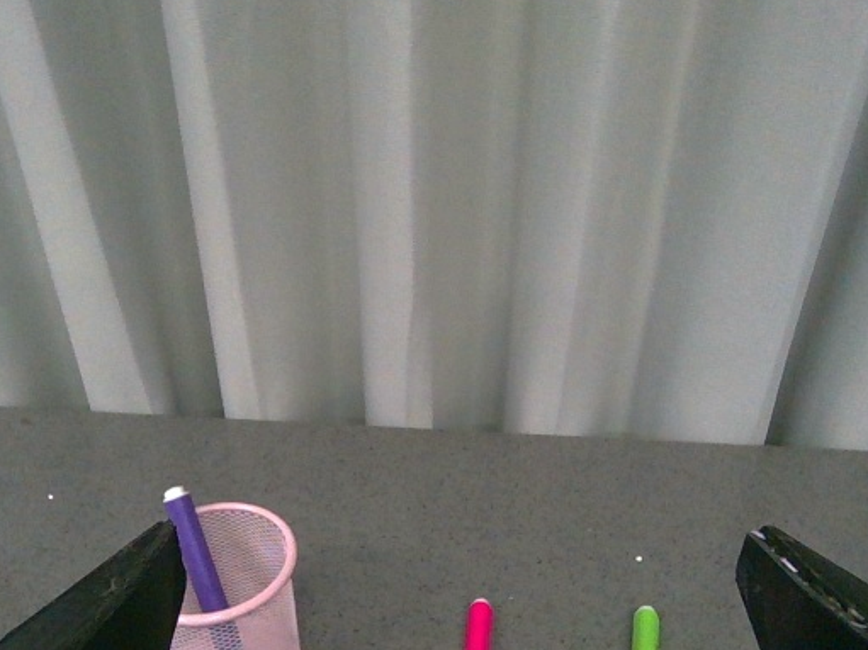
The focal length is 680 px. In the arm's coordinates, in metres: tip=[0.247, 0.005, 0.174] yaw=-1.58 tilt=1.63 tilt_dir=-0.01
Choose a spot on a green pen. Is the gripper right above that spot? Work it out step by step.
Green pen: pixel (644, 623)
Going straight down, the gripper lands: below the image
Error right in the image ~ 0.142 m
Error up in the image ~ 0.236 m
Image right, in the arm's axes = (cos(yaw), sin(yaw)) = (cos(-1.58), sin(-1.58)) = (-0.009, -1.000)
Image up, in the arm's axes = (-sin(yaw), cos(yaw)) = (1.000, -0.009)
Move = error right * image right + error up * image up = 0.142 * (-0.009, -1.000) + 0.236 * (1.000, -0.009) = (0.235, -0.144) m
Goal = tip + move = (0.247, 0.005) + (0.235, -0.144) = (0.482, -0.139) m
Length of the move = sqrt(0.235**2 + (-0.144)**2) = 0.276 m
Lined up (within 0.02 m)? 0.276 >= 0.02, so no
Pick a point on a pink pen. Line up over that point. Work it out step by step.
Pink pen: pixel (479, 618)
Going straight down, the gripper lands: below the image
Error right in the image ~ 0.038 m
Error up in the image ~ 0.244 m
Image right, in the arm's axes = (cos(yaw), sin(yaw)) = (cos(-1.58), sin(-1.58)) = (-0.009, -1.000)
Image up, in the arm's axes = (-sin(yaw), cos(yaw)) = (1.000, -0.009)
Move = error right * image right + error up * image up = 0.038 * (-0.009, -1.000) + 0.244 * (1.000, -0.009) = (0.244, -0.040) m
Goal = tip + move = (0.247, 0.005) + (0.244, -0.040) = (0.491, -0.035) m
Length of the move = sqrt(0.244**2 + (-0.040)**2) = 0.247 m
Lined up to begin with (within 0.02 m)? 0.247 >= 0.02, so no
